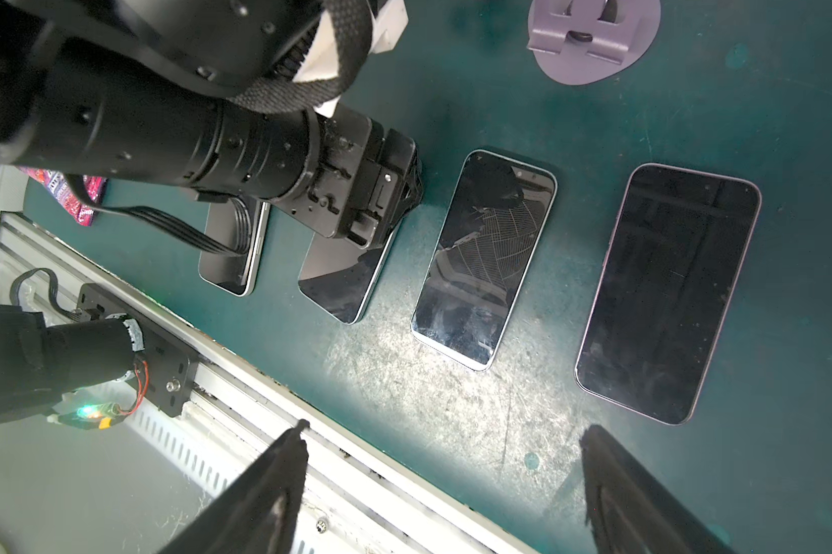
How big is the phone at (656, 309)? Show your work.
Real size ≈ 14.7 cm
Edges: (625, 406), (701, 172)
Size in the image = sqrt((701 - 625)^2 + (406 - 172)^2) = 246 px
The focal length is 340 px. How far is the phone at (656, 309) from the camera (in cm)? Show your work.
Depth = focal length * real size / size in the image = 340 * 14.7 / 246 = 20.3 cm
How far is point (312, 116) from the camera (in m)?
0.177
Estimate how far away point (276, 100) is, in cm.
12.0
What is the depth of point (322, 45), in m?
0.112
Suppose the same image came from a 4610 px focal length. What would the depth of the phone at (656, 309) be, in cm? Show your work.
Depth = focal length * real size / size in the image = 4610 * 14.7 / 246 = 275.5 cm
